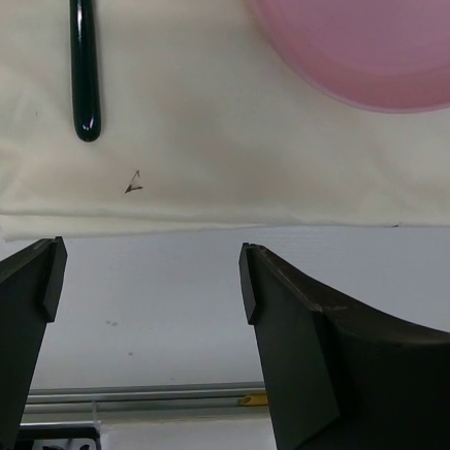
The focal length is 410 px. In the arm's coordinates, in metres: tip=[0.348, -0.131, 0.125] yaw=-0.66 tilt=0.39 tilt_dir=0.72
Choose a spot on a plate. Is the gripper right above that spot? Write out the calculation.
Plate: pixel (383, 27)
Spot straight below the gripper: (143, 148)
Error right in the image ~ 0.129 m
Error up in the image ~ 0.067 m
Image right, in the arm's axes = (cos(yaw), sin(yaw)) = (cos(-0.66), sin(-0.66)) = (0.790, -0.613)
Image up, in the arm's axes = (-sin(yaw), cos(yaw)) = (0.613, 0.790)
Move = error right * image right + error up * image up = 0.129 * (0.790, -0.613) + 0.067 * (0.613, 0.790) = (0.143, -0.026) m
Target = tip + move = (0.348, -0.131) + (0.143, -0.026) = (0.491, -0.157) m
Length of the move = sqrt(0.143**2 + (-0.026)**2) = 0.145 m
Lined up (within 0.02 m)? 0.145 >= 0.02, so no
